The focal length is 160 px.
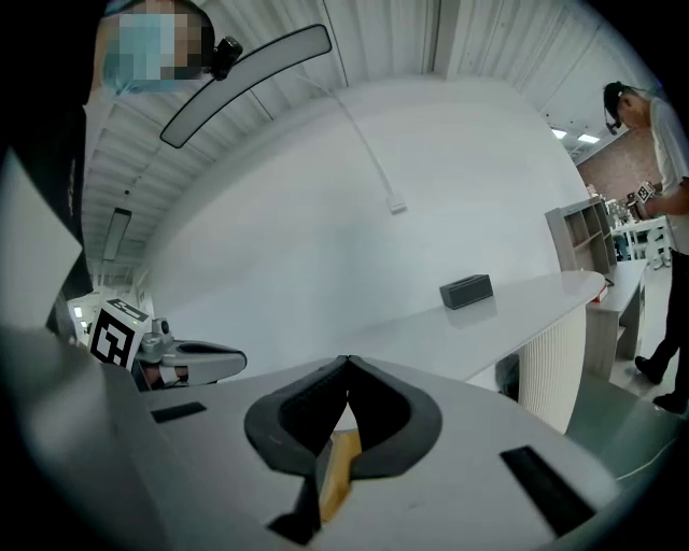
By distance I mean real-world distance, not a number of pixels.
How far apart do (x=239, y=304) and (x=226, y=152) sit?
4.913ft

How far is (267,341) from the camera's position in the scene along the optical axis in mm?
965

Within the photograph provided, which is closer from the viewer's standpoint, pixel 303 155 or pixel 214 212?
pixel 303 155

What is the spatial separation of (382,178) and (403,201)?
0.673 ft

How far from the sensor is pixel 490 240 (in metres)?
0.711

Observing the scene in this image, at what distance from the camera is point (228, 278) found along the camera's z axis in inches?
41.35

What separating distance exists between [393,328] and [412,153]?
1005 millimetres

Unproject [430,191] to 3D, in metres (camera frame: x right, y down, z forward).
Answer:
(0.462, -0.473, 0.787)

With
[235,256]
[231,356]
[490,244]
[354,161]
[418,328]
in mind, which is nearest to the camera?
[231,356]

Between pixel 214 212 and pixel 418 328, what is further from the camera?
pixel 214 212

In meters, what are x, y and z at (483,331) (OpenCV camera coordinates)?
(0.384, 0.157, 0.363)

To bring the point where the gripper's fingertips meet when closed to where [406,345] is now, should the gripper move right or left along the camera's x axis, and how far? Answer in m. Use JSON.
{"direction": "right", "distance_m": 0.200}

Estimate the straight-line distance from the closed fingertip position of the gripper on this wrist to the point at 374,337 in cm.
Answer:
61.4

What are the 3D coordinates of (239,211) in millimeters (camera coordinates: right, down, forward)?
(-813, -489, 1053)

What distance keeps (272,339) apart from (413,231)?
105.9 cm

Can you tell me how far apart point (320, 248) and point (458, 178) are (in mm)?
909

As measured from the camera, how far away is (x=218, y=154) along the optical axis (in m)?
1.140

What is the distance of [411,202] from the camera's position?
0.808 metres

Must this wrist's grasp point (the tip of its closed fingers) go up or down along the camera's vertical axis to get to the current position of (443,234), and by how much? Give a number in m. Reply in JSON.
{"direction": "up", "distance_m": 0.274}

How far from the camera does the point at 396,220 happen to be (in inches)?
32.41

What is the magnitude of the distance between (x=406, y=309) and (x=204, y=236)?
66.49 inches

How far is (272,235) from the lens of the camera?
3.201 feet

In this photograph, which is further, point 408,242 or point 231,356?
point 408,242

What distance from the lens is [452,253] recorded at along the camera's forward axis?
0.758 meters

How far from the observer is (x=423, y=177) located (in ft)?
2.607

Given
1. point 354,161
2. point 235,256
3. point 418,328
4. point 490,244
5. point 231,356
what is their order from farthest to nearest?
point 235,256 → point 354,161 → point 490,244 → point 418,328 → point 231,356

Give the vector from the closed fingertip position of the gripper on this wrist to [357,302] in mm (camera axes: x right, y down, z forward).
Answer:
(65, 90, 745)
